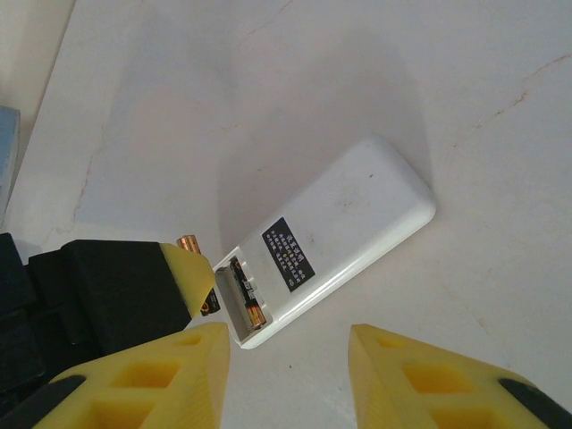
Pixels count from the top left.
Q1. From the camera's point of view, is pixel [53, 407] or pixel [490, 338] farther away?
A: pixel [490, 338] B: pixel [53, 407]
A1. A

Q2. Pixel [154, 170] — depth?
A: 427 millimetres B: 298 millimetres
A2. B

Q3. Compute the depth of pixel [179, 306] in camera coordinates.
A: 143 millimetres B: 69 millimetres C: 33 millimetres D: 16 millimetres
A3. A

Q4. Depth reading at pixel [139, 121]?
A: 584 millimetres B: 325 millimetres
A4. B

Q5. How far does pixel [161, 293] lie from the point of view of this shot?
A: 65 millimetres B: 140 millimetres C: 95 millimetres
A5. B

